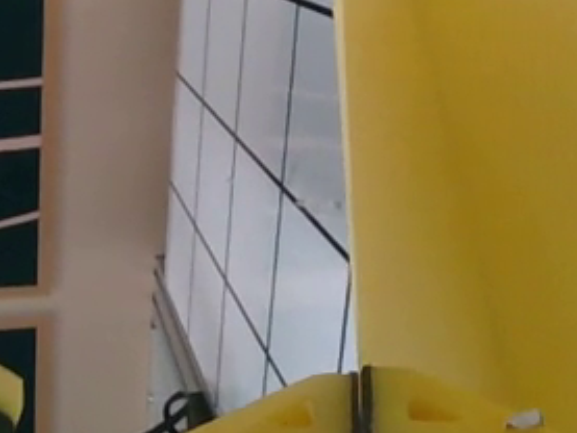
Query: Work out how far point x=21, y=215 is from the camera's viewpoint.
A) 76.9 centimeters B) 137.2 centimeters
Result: A
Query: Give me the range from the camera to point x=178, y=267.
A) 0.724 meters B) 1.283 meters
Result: A
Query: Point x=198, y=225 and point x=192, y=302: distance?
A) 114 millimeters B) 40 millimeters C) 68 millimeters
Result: C
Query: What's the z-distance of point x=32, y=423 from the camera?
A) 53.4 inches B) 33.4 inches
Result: B
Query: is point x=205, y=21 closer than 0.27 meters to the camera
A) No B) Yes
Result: A
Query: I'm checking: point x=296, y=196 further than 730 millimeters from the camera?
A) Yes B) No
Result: B
